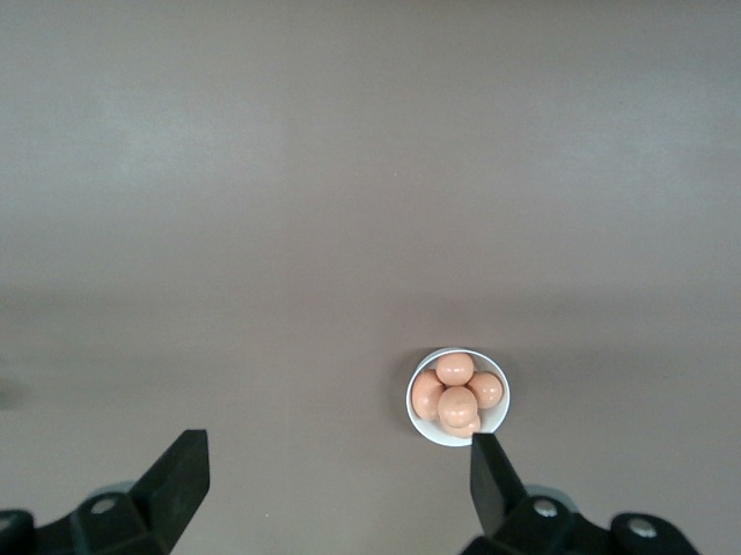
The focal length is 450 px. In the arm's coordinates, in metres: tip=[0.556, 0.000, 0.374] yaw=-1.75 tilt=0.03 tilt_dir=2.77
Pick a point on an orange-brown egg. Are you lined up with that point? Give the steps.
Orange-brown egg: at (456, 407)
Spot straight below the gripper: (362, 283)
Offset right in the picture ≈ 0.100 m
Offset up in the picture ≈ -0.126 m
Picture right, in the arm's axes = (cos(yaw), sin(yaw)) = (cos(-1.75), sin(-1.75)) = (-0.178, -0.984)
Picture up, in the arm's axes = (-sin(yaw), cos(yaw)) = (0.984, -0.178)
Move = offset right × picture right + offset up × picture up = 0.100 × (-0.178, -0.984) + (-0.126) × (0.984, -0.178) = (-0.142, -0.076) m
Target = tip + move = (0.556, 0.000) + (-0.142, -0.076) = (0.414, -0.076) m
Distance to move = √((-0.142)² + (-0.076)²) = 0.161 m
Lined up (within 0.02 m)? 0.161 ≥ 0.02, so no
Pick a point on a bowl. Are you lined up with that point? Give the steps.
Bowl: at (492, 416)
Spot straight below the gripper: (362, 283)
Offset right in the picture ≈ 0.147 m
Offset up in the picture ≈ -0.152 m
Picture right, in the arm's axes = (cos(yaw), sin(yaw)) = (cos(-1.75), sin(-1.75)) = (-0.178, -0.984)
Picture up, in the arm's axes = (-sin(yaw), cos(yaw)) = (0.984, -0.178)
Move = offset right × picture right + offset up × picture up = 0.147 × (-0.178, -0.984) + (-0.152) × (0.984, -0.178) = (-0.176, -0.118) m
Target = tip + move = (0.556, 0.000) + (-0.176, -0.118) = (0.380, -0.118) m
Distance to move = √((-0.176)² + (-0.118)²) = 0.212 m
Lined up (within 0.02 m)? 0.212 ≥ 0.02, so no
